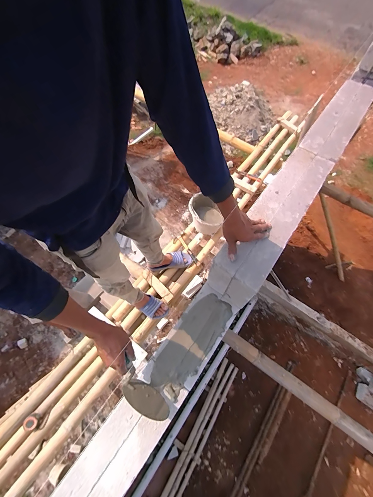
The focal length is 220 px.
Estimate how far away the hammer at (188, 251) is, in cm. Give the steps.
Edge pixels: (179, 233), (193, 263)
True size across the line of sight ≈ 23.0 cm
Size in the image = √((193 − 179)² + (263 − 233)²) = 33 px
Distance = focal length × true size / size in the image = 220 × 23.0 / 33 = 153.3 cm
